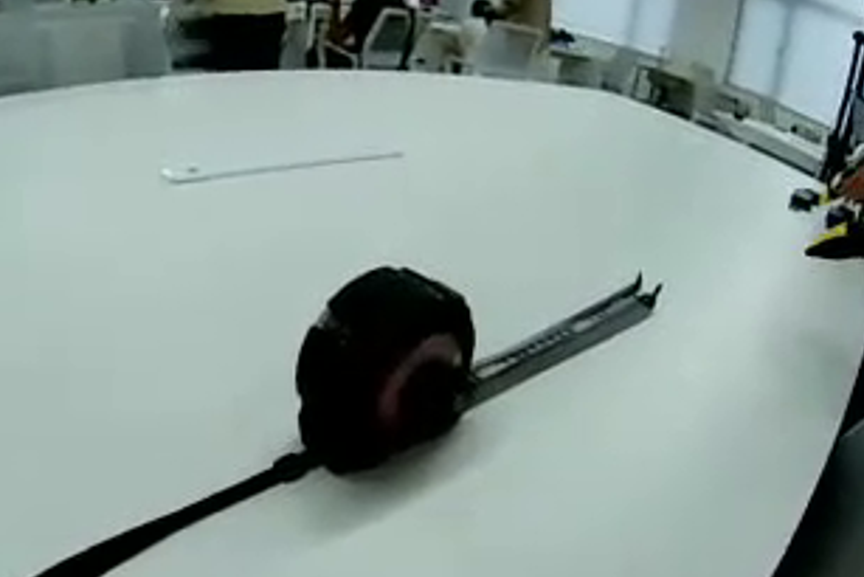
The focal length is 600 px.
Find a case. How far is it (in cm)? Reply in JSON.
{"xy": [386, 367], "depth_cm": 24.2}
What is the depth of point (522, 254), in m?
0.511
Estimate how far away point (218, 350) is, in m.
0.341
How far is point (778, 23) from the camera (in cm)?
376.4
